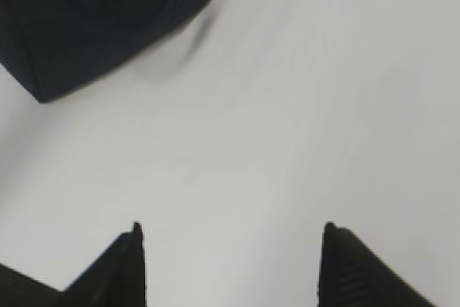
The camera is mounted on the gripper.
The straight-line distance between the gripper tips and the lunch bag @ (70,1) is 368 mm.
